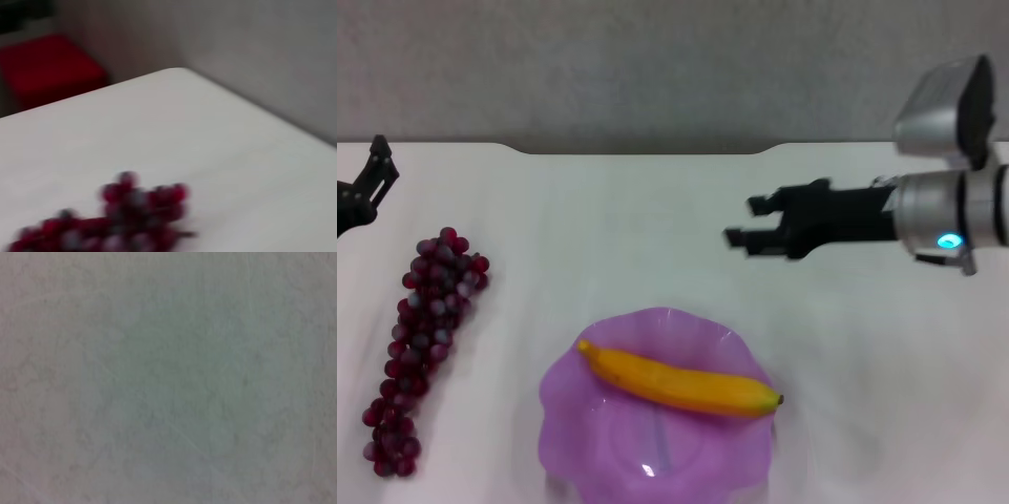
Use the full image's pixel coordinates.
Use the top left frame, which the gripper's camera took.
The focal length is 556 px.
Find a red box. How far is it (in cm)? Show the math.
Position in the image: (47, 66)
Opposite edges: (4, 81), (89, 56)
Span in the image = √((89 - 4)² + (81 - 56)²) = 89 px
Real span ≈ 19.4 cm
Depth = focal length · real span / span in the image = 556 · 19.4 / 89 = 121.2 cm
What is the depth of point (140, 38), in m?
1.006
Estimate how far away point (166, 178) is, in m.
0.616
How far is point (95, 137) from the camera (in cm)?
72.0
